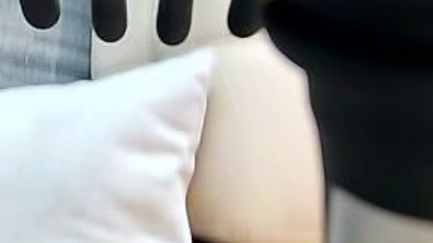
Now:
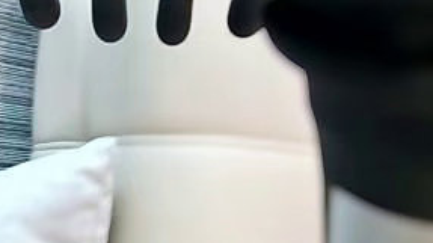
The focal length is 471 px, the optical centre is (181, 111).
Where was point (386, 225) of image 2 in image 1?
on the gripper
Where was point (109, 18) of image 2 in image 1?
on the gripper
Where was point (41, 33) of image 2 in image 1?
out of view
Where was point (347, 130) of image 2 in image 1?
on the gripper
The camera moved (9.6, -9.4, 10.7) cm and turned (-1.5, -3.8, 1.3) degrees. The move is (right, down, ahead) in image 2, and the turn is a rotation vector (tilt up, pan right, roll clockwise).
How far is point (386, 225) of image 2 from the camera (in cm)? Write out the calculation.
Match in image 1: it moves with the camera, so can't triangulate
Depth ≈ 6.0 cm
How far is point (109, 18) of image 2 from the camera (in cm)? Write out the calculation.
Match in image 1: it moves with the camera, so can't triangulate
Depth ≈ 19.2 cm
